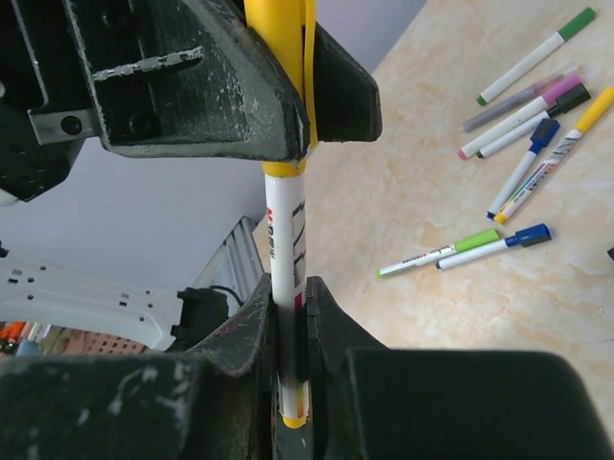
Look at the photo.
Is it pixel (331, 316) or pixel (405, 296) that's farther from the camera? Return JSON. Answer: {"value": "pixel (405, 296)"}
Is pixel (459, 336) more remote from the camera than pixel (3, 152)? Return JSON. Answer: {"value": true}
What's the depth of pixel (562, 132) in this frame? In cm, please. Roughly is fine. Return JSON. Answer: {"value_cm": 34}
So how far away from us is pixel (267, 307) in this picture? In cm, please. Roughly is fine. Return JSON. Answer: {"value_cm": 11}
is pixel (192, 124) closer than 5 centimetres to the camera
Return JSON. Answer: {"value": false}
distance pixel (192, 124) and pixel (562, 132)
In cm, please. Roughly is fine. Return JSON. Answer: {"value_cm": 36}
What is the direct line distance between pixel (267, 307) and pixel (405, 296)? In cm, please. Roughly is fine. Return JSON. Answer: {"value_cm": 32}
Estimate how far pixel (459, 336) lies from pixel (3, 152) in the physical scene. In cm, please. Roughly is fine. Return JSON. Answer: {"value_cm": 36}
